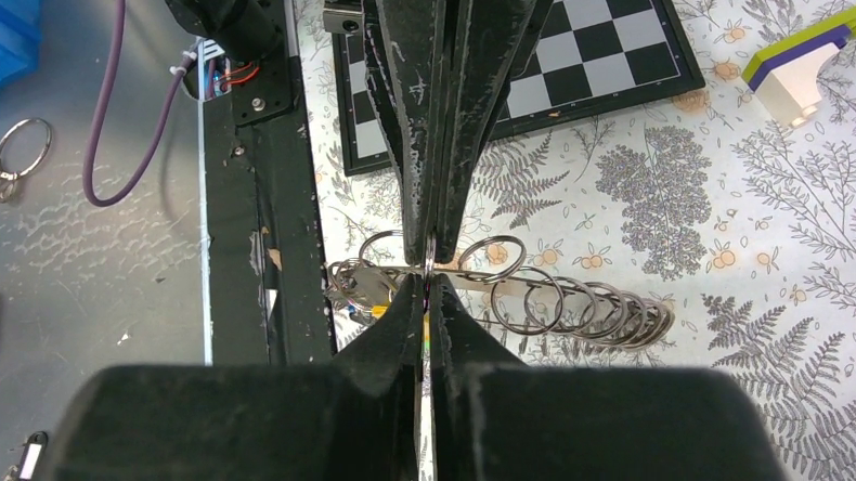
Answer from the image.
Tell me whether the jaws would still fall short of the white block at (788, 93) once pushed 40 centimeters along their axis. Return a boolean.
false
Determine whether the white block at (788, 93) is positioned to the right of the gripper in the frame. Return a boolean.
true
